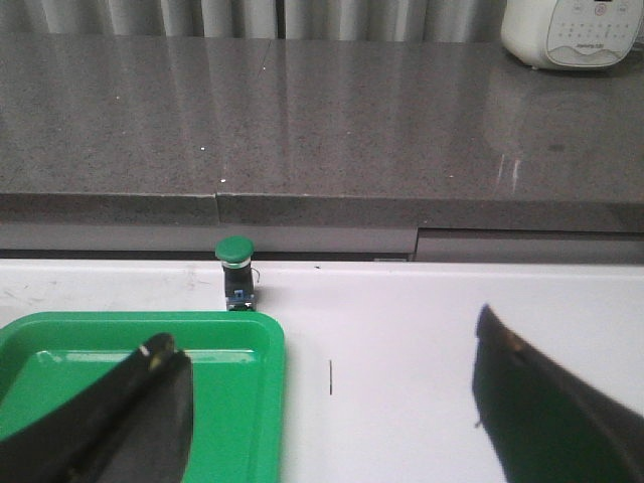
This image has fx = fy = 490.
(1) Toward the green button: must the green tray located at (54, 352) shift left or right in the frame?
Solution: right
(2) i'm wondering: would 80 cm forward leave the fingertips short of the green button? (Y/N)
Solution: N
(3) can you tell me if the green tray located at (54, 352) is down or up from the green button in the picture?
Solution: down
